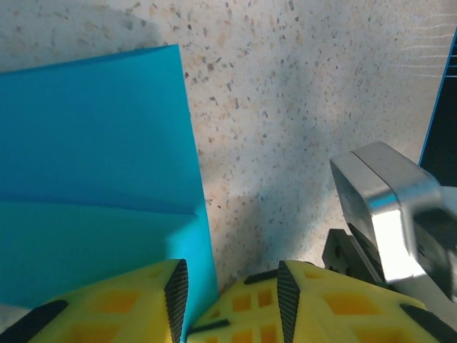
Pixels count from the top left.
If I want the fingers aimed exactly at the silver block at (385, 207), how do I shift them without going forward? In cm, please. Roughly 5 cm right and 2 cm up.
